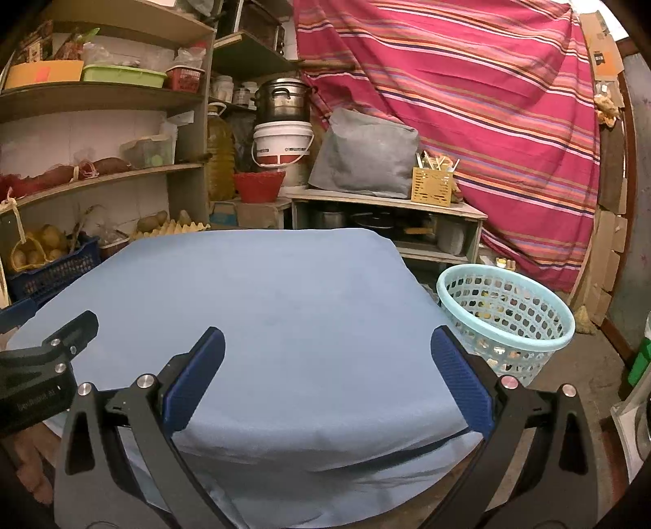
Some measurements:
Prompt: I'd like the distance from the camera to the surface at <479, 385>. In inches, please. Tell me briefly.
Response: 2.5 inches.

Prompt: Estimate how far from the lens the surface at <271, 233> is. In inches, please. Tell me briefly.
Response: Looks like 25.2 inches.

Prompt: What distance separates the surface at <345, 408> from the camera in inches? Answer in a sentence.
Response: It's roughly 7.1 inches from the lens.

